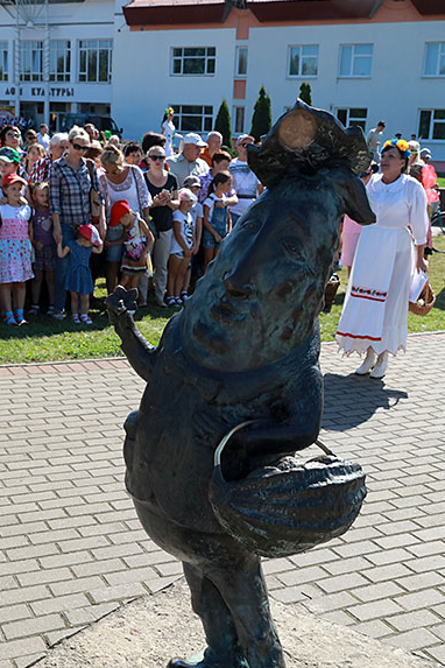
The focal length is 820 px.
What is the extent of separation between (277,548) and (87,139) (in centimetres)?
759

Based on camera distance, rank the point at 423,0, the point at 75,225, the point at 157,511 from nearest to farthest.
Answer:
1. the point at 157,511
2. the point at 75,225
3. the point at 423,0

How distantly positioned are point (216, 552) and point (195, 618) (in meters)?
1.29

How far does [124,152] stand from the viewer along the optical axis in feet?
35.5

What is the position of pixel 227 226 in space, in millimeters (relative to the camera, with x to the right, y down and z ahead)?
(69, -1434, 11025)

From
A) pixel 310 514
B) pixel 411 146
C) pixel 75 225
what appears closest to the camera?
pixel 310 514

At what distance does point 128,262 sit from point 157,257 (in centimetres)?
86

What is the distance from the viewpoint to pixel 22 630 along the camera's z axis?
360cm

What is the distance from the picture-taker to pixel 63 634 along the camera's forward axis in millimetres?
3570

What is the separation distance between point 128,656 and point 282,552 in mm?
1458

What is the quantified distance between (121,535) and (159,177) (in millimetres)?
6516

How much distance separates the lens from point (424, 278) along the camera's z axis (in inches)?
323

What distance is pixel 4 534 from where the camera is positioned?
4.54 m

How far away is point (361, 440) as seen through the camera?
6.56 metres

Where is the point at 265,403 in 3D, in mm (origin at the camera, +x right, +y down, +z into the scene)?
(127, 209, 2457)

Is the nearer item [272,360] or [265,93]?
[272,360]

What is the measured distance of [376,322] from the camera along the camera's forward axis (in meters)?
8.01

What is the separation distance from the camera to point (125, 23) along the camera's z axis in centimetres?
4644

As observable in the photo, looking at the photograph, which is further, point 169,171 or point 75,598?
point 169,171

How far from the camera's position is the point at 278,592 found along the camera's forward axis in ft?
13.4

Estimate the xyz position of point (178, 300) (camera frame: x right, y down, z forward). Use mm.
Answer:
(-576, -445, 10821)

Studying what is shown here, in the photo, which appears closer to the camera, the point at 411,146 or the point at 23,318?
the point at 23,318

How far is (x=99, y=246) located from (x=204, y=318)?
275 inches
